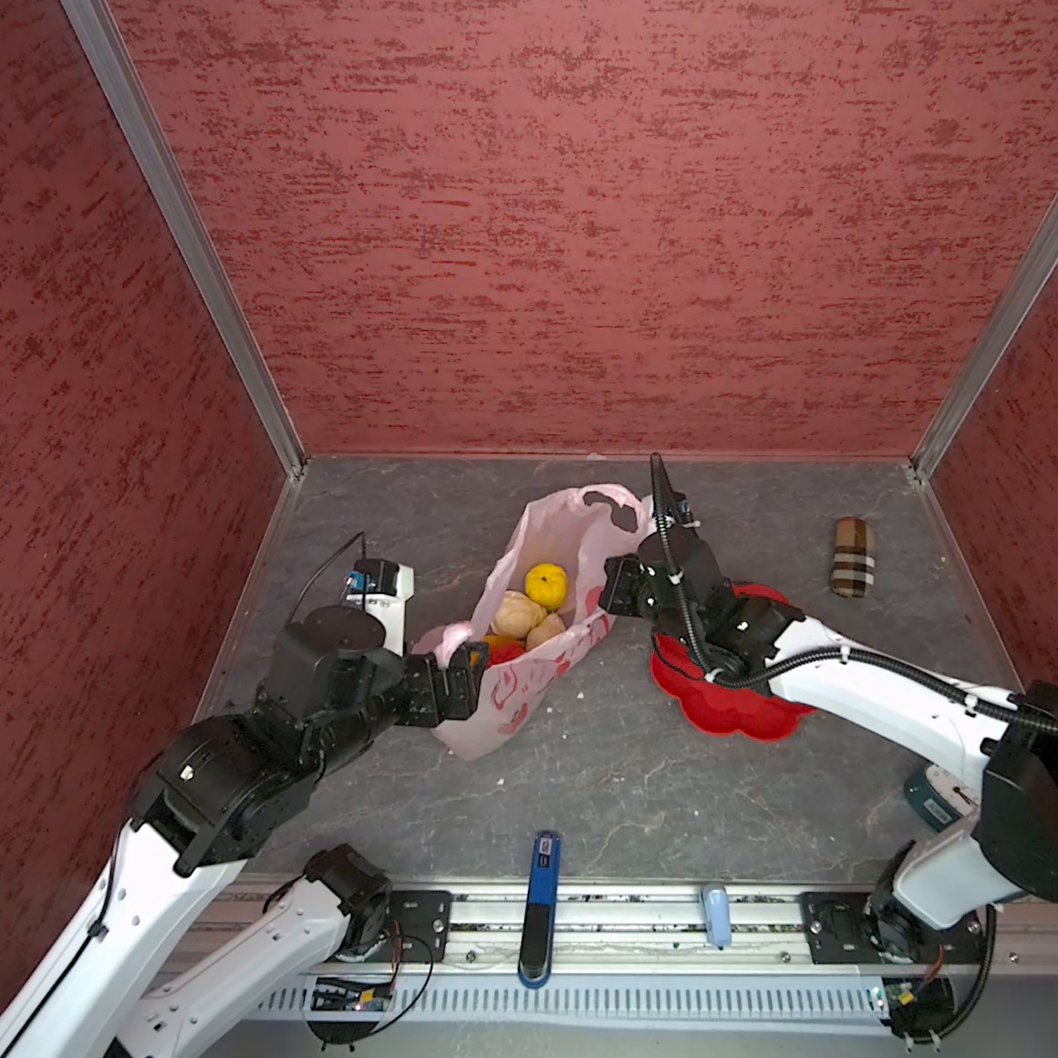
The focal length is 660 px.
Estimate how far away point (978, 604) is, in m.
1.112
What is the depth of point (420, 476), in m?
1.218
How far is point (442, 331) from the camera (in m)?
1.057
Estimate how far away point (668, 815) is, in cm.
83.8
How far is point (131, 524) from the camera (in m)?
0.817
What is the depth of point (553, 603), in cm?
99.1
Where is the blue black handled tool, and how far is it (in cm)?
(548, 845), 78.1 cm
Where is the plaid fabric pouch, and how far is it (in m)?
(855, 561), 1.046 m
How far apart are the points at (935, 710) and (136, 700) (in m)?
0.902
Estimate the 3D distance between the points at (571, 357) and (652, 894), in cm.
78.7
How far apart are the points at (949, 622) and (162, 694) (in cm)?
115.3
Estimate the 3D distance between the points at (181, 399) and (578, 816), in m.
0.788
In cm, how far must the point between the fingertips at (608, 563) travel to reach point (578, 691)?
22.4
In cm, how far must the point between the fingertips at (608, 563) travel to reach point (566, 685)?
22.4
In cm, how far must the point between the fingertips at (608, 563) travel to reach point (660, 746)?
27.2
